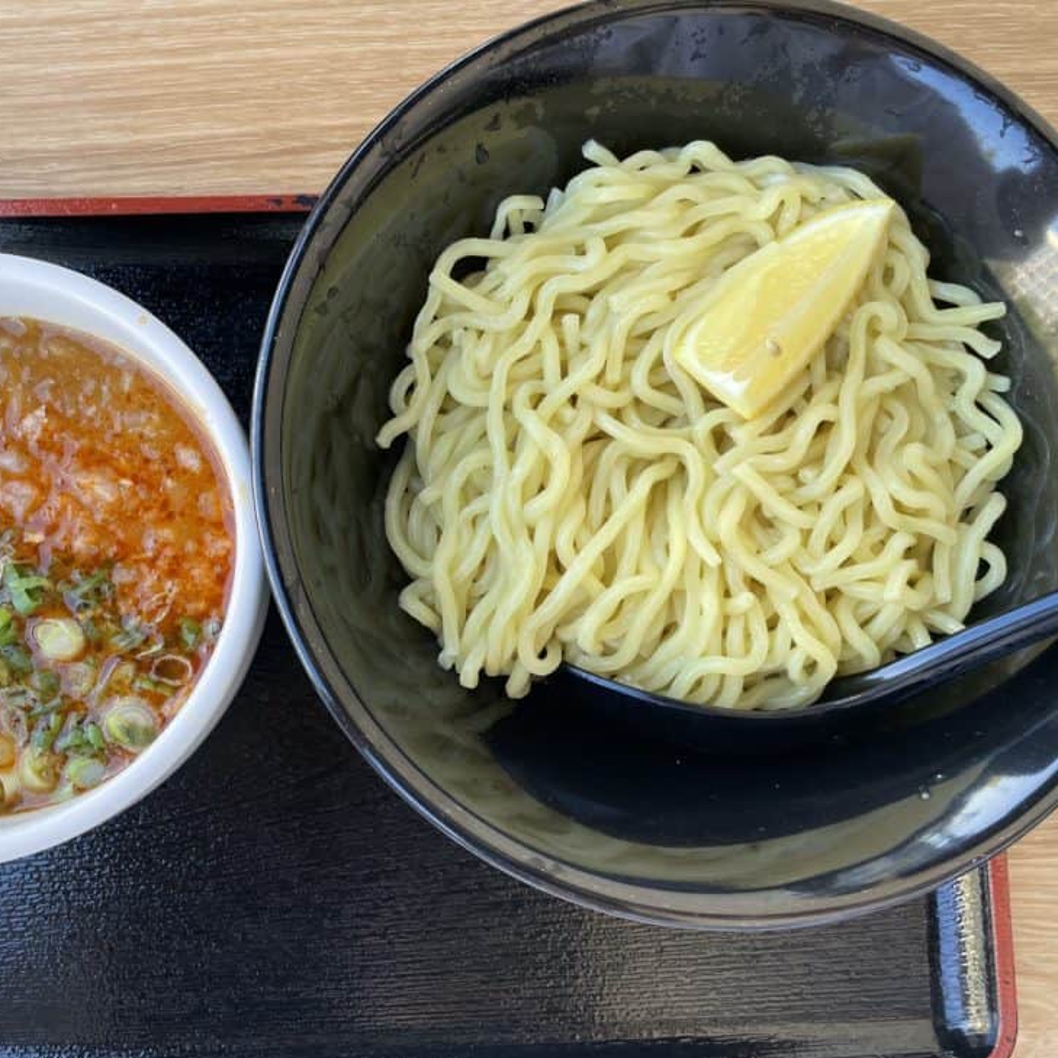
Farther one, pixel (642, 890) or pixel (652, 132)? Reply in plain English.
Farther: pixel (652, 132)

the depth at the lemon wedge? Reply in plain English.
40.0 centimetres from the camera.

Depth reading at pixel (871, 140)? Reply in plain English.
41.4 centimetres.

